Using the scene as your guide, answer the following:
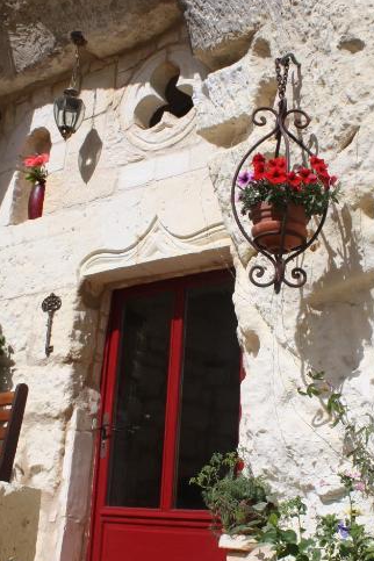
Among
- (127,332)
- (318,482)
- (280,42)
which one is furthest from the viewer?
(127,332)

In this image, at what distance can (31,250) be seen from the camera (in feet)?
17.5

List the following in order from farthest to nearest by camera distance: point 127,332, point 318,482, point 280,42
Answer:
point 127,332, point 280,42, point 318,482

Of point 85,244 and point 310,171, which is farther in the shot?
point 85,244

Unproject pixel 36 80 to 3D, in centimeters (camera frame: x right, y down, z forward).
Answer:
(-115, -153, 586)

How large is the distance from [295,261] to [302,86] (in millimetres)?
882

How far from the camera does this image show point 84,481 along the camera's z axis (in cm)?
469

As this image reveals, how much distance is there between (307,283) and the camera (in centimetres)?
359

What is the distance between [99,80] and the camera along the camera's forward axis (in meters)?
5.54

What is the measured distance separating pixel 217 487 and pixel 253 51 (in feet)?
7.56

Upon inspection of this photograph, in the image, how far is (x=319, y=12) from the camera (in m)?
3.70

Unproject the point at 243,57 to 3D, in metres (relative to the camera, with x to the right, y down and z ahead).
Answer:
(0.31, -1.24, 4.23)

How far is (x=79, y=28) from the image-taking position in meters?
5.42

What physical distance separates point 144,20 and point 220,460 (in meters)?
3.00

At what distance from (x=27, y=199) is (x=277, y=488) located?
3.18 metres

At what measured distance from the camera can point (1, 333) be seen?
528 centimetres

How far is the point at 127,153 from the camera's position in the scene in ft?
16.8

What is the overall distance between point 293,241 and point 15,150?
3.14 metres

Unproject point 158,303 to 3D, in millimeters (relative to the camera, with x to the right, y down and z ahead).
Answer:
(-183, 150, 4882)

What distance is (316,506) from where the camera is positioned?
3.34 metres

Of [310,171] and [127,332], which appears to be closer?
[310,171]

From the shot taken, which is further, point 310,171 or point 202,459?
point 202,459

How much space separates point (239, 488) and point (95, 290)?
1932mm
